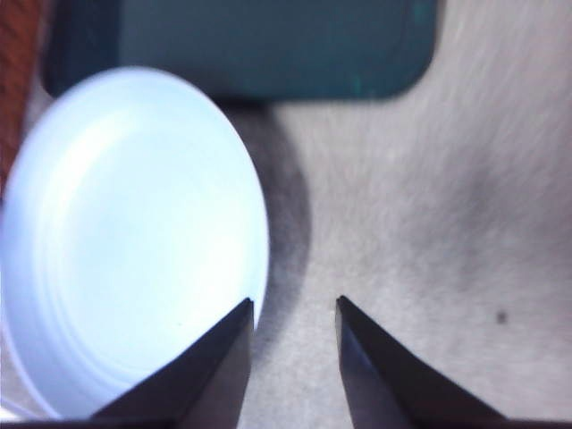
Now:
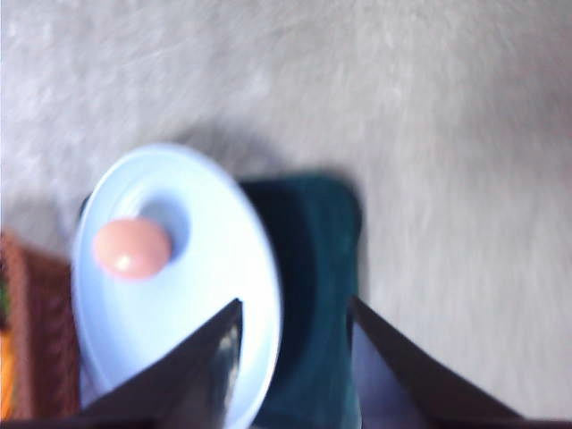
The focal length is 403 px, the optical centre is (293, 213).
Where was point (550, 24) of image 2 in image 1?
out of view
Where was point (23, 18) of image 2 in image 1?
out of view
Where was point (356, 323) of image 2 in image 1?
on the gripper
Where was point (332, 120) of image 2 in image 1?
out of view
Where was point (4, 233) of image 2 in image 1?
out of view
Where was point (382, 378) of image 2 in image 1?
on the gripper
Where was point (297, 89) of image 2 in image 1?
out of view
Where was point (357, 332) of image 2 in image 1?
on the gripper
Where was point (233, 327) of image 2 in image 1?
on the gripper
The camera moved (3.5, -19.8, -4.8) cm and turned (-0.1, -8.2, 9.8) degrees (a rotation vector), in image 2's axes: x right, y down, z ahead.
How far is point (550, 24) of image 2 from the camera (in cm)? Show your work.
In image 1: out of view, so can't triangulate
Depth ≈ 16.6 cm
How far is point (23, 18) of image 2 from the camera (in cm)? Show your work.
In image 1: out of view, so can't triangulate
Depth ≈ 43.5 cm
